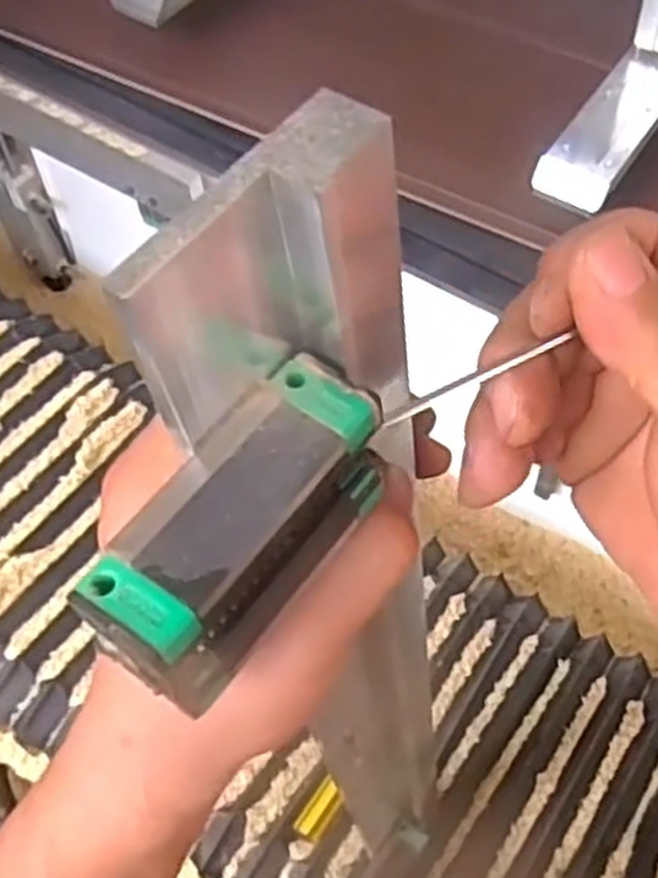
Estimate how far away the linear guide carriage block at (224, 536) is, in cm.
21.8
